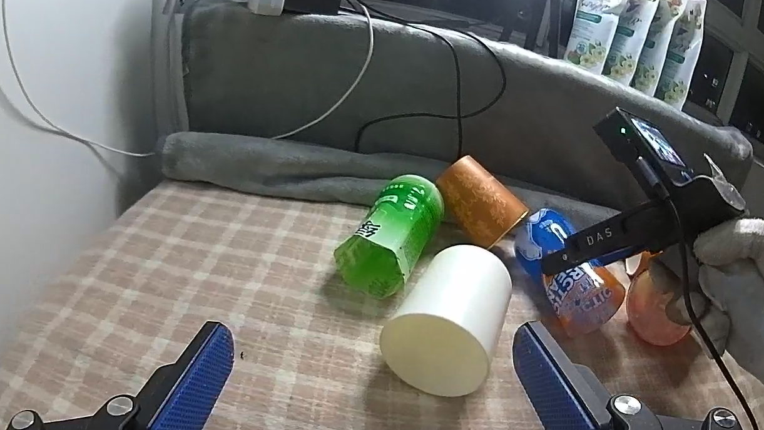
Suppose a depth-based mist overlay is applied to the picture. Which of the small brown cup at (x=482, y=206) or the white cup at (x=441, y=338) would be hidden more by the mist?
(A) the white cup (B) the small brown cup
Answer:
B
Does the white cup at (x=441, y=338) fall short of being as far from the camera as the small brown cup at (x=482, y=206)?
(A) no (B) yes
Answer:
B
